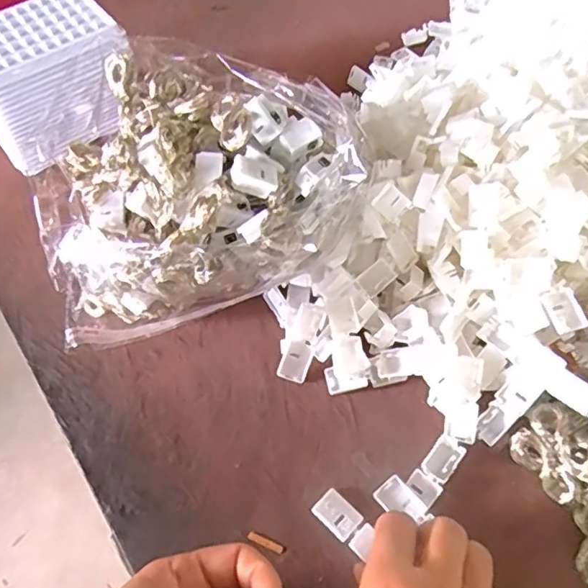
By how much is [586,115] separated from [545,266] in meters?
0.115

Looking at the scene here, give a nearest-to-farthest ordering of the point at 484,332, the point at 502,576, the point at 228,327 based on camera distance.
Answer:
1. the point at 502,576
2. the point at 484,332
3. the point at 228,327

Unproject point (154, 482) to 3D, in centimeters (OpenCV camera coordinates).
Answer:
(-9.1, 12.3, 37.5)

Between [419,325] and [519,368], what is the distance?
0.222 feet

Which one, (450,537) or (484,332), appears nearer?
(450,537)

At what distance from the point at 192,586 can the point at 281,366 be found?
158 mm

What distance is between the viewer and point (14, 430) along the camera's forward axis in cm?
117.8

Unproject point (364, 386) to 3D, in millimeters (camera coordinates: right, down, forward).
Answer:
(49, 65, 404)

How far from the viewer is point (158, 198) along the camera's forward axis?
1.147ft

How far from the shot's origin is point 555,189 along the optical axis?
35.8 centimetres

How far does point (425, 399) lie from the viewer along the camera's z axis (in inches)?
15.76

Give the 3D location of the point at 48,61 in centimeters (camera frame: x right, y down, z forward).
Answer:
(-20.1, -19.1, 46.6)

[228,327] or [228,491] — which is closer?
[228,491]

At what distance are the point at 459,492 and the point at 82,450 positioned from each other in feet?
0.817

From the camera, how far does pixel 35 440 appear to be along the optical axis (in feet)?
3.827

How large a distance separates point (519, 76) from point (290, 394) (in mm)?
291

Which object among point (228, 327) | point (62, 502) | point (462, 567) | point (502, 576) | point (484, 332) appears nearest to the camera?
point (462, 567)

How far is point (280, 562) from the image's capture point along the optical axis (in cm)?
34.6

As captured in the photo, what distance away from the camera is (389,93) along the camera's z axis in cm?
50.2

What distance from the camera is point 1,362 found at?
127.0 cm

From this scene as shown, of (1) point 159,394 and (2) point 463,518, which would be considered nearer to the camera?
(2) point 463,518

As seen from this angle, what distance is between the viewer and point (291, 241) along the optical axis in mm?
377

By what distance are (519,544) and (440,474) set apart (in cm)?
5.8
